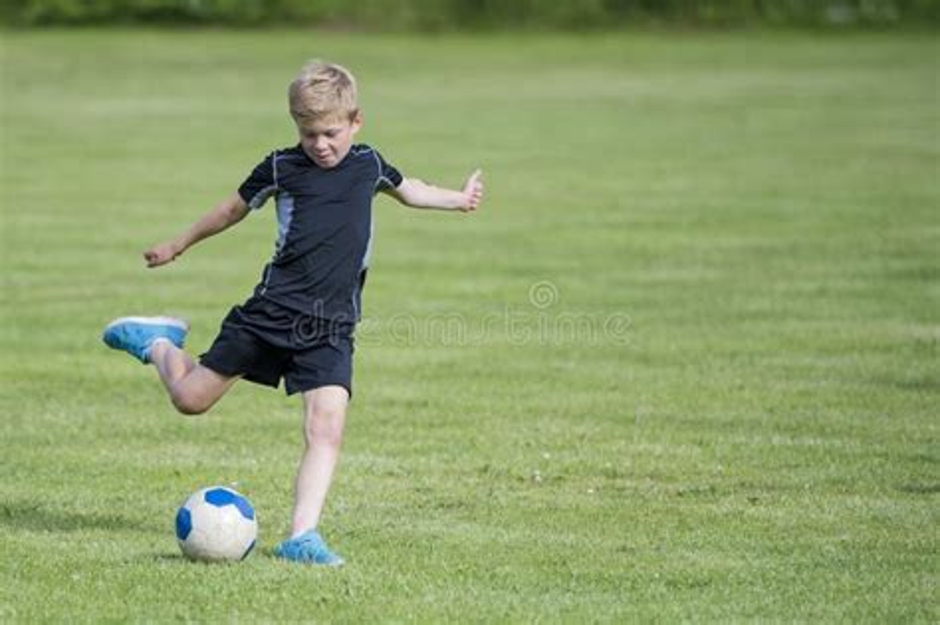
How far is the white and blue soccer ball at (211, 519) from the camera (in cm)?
1524.2
